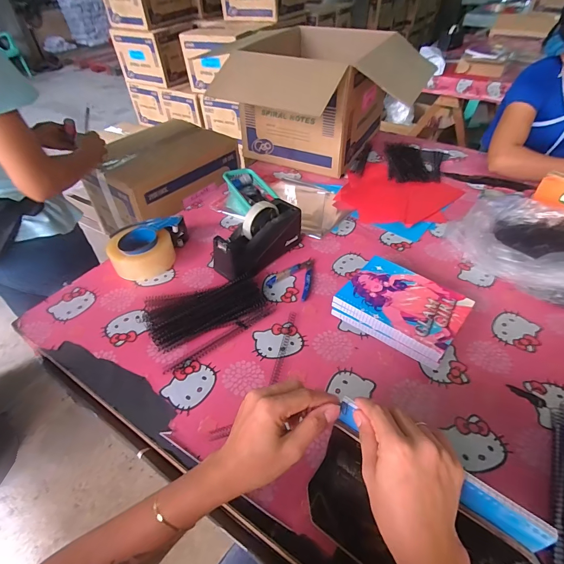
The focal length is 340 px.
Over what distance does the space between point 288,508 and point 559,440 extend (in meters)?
0.373

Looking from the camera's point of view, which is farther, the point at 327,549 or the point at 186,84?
the point at 186,84

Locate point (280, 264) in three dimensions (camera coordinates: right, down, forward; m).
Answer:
(-0.003, -0.038, 0.755)

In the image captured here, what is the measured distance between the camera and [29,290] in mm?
893

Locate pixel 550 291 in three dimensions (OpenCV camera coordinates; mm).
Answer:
(502, 18, 638)

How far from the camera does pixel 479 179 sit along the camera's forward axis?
40.40 inches

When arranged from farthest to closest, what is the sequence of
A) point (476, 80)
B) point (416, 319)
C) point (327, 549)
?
point (476, 80)
point (416, 319)
point (327, 549)

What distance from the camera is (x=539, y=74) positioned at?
1.040 metres

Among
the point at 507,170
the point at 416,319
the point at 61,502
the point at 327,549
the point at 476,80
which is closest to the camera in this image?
the point at 327,549

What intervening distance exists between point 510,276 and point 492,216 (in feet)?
0.544

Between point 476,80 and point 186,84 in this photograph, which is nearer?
point 476,80

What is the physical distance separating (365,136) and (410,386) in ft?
2.918

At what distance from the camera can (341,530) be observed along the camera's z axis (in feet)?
1.329

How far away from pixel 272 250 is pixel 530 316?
20.01 inches

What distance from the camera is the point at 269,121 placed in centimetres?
101.3

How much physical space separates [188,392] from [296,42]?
128.5cm

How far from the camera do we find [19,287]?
2.884ft

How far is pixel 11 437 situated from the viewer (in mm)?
1340

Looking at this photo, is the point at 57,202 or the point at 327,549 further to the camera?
the point at 57,202

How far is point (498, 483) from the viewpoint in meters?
0.440

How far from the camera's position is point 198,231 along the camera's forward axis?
84.2 cm

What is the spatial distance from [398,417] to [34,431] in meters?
1.643

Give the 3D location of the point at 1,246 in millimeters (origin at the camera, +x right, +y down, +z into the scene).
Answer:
(-628, -80, 764)
